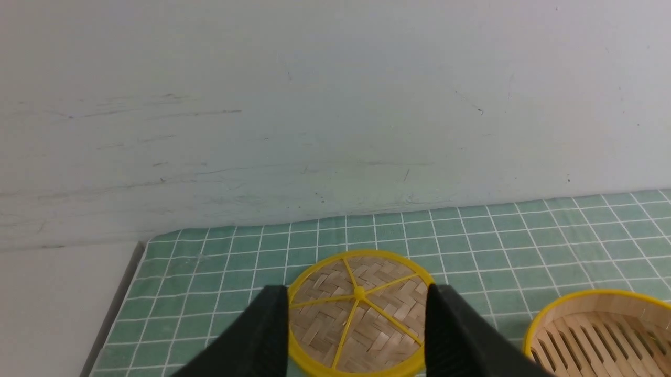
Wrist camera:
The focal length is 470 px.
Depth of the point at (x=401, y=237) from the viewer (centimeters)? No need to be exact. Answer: 79 centimeters
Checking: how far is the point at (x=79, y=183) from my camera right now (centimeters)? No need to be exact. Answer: 76 centimeters
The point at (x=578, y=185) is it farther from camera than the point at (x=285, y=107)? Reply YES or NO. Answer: YES
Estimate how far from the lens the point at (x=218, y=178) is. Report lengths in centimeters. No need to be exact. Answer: 76 centimeters
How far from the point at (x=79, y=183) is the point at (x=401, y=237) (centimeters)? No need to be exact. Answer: 53 centimeters
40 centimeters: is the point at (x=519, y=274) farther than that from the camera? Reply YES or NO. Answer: YES
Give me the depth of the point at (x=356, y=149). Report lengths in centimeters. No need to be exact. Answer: 74 centimeters
